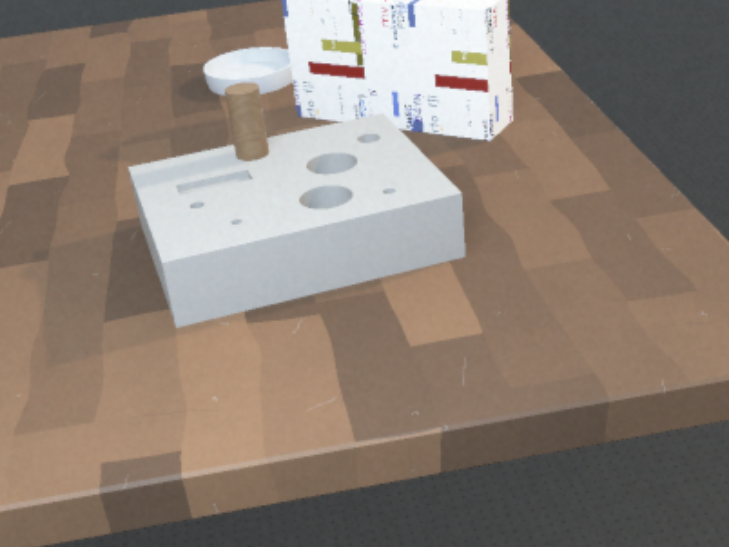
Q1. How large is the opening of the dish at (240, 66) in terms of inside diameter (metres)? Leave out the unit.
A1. 0.081

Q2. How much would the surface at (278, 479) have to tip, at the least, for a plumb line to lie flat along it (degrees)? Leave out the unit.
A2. 0

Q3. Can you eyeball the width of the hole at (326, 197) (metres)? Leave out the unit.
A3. 0.034

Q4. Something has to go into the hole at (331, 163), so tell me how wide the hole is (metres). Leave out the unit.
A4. 0.034

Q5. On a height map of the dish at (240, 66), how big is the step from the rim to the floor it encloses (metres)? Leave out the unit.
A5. 0.012

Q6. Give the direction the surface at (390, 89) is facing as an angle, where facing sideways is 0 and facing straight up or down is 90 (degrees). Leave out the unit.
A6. 0

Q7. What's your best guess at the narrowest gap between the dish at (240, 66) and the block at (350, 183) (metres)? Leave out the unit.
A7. 0.211

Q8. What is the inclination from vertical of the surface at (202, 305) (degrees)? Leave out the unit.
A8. 0

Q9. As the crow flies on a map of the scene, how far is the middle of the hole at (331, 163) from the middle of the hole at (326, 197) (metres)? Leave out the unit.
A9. 0.051

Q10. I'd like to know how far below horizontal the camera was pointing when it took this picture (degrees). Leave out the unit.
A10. 29

